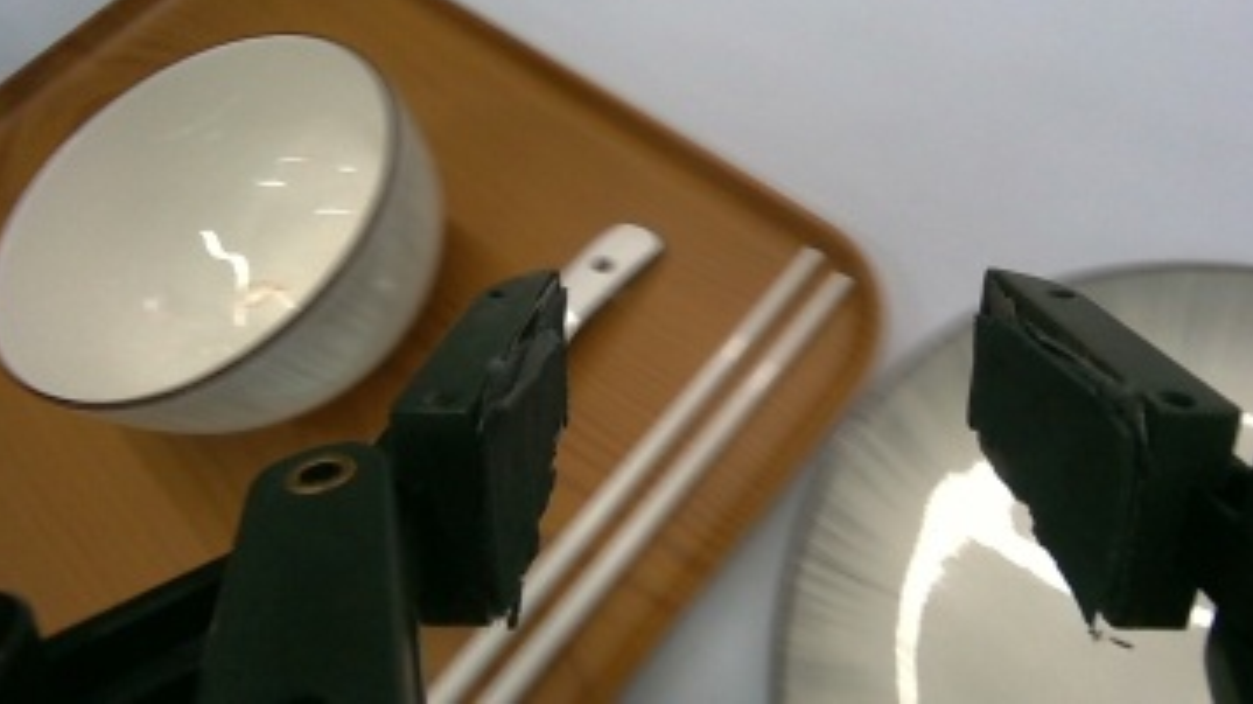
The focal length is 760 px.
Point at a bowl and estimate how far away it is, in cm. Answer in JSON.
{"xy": [215, 257], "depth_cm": 23.1}
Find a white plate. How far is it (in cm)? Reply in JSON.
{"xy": [932, 611], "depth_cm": 17.9}
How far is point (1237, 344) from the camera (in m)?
0.177
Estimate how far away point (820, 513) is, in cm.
17.0
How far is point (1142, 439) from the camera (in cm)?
6.8
